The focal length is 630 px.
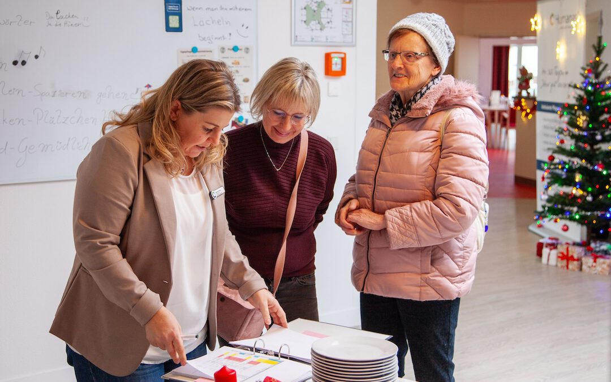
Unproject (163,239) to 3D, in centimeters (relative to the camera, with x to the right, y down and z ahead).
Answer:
(-37, 12, 163)

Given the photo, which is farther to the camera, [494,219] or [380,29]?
[380,29]

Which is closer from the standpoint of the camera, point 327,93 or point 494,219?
point 327,93

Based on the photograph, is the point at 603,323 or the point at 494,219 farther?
the point at 494,219

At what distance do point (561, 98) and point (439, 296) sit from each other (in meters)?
5.42

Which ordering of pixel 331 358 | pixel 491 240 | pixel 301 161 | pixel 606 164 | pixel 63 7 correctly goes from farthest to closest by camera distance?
pixel 491 240
pixel 606 164
pixel 63 7
pixel 301 161
pixel 331 358

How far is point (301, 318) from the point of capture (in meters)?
2.28

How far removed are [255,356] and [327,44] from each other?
2.62 m

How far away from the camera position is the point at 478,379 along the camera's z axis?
3576mm

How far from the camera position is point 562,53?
6969 mm

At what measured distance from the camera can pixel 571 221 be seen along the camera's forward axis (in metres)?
6.03

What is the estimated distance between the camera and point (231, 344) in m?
1.82

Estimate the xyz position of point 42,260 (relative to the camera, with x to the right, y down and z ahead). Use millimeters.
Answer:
(-1357, 359, 3279)

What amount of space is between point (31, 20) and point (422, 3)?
865cm

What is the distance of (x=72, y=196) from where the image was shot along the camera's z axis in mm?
3336

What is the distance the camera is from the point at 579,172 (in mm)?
5832

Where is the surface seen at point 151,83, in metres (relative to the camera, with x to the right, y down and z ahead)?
(-0.84, -0.58, 3.45)

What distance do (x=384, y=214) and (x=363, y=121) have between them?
6.70 feet

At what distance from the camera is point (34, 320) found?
3295 mm

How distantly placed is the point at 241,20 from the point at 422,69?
176 centimetres

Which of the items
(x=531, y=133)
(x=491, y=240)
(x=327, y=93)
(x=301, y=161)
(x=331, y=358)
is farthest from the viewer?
(x=531, y=133)

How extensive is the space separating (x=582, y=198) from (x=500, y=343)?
7.65 ft

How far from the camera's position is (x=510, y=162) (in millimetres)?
12766
